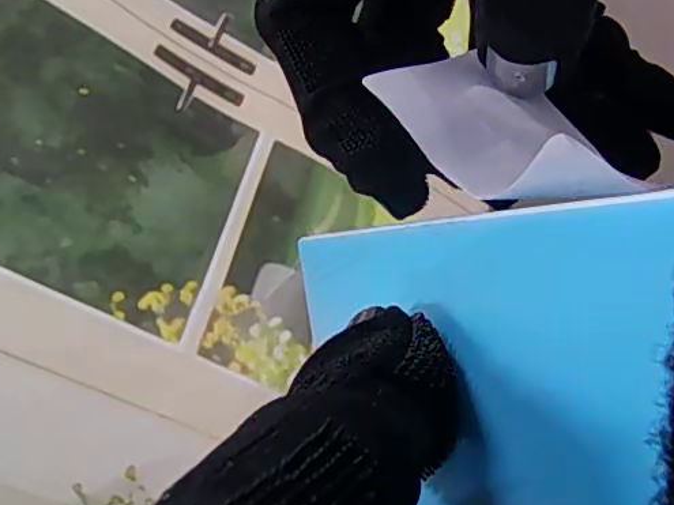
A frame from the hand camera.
> how about the point at 128,162, is it farther than 31 cm from the camera
(yes/no)
yes
> Can you tell how far the label located at 492,139 is from the camera?
It's roughly 14.7 cm from the lens.
